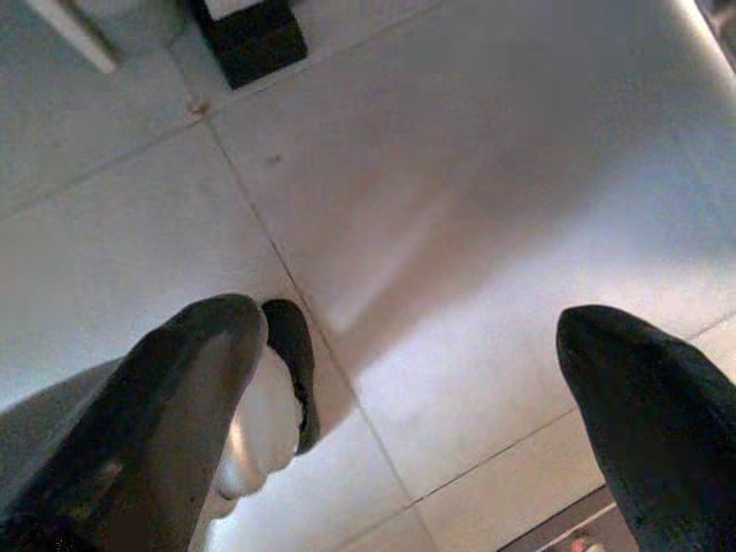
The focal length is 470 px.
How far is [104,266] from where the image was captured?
627 mm

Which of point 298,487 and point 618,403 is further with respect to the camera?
point 298,487

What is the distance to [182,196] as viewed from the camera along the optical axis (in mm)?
632

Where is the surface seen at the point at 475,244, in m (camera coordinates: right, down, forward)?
(0.147, -0.039, 0.645)

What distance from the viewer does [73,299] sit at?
0.624m

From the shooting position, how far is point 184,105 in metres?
0.634

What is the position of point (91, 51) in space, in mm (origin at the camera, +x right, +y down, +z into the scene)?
(-346, -276, 576)

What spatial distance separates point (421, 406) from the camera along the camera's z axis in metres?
0.638

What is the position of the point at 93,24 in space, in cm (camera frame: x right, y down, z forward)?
(-32.3, -29.1, 54.2)

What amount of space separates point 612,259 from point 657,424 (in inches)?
26.07

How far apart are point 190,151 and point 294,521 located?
52.6 centimetres

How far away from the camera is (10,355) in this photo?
620mm

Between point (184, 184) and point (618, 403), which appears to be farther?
point (184, 184)

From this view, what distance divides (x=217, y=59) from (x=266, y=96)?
0.075m

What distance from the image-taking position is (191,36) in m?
0.625

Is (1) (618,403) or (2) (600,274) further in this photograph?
(2) (600,274)

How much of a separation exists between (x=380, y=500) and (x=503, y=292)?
0.332 meters

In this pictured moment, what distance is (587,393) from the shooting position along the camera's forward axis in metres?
0.093

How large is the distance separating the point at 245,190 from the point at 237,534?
467 millimetres

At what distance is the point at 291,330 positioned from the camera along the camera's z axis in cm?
58.3

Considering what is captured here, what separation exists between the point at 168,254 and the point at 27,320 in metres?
0.209
